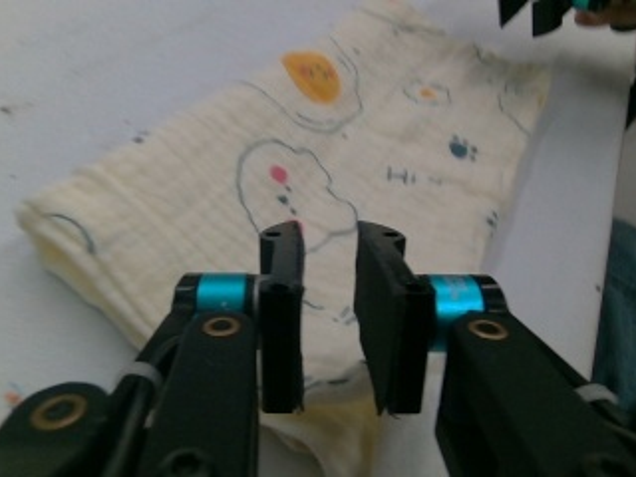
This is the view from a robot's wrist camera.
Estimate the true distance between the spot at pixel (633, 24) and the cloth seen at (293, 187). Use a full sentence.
The cloth seen at (293, 187) lies at a distance from the spot at pixel (633, 24) of about 260 mm.

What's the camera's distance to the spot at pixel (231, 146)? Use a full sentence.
Relative to the camera, the spot at pixel (231, 146) sits at a depth of 185 mm.

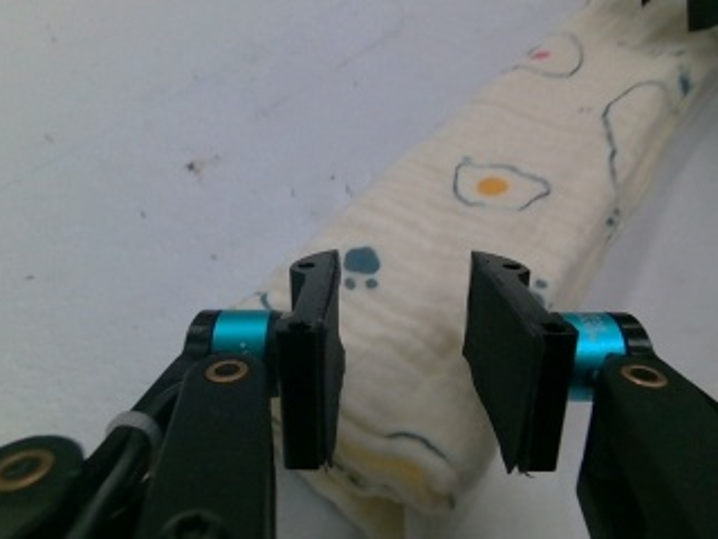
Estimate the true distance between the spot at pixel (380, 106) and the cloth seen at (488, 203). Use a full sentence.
The cloth seen at (488, 203) lies at a distance from the spot at pixel (380, 106) of about 84 mm.

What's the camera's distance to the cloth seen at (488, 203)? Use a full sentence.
Relative to the camera, the cloth seen at (488, 203) sits at a depth of 156 mm.

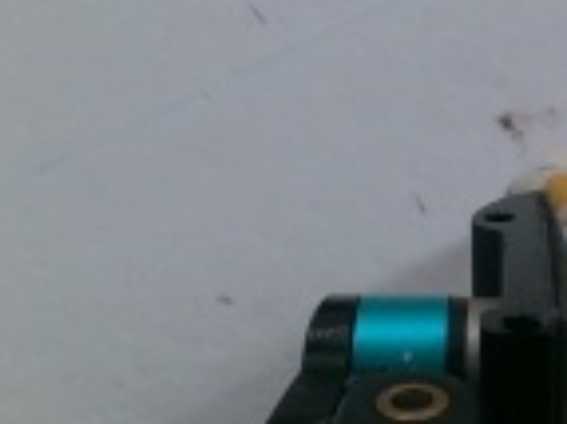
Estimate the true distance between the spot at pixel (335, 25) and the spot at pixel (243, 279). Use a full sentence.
The spot at pixel (243, 279) lies at a distance from the spot at pixel (335, 25) of about 63 mm.

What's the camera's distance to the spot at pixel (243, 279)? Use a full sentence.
Relative to the camera, the spot at pixel (243, 279) sits at a depth of 151 mm.

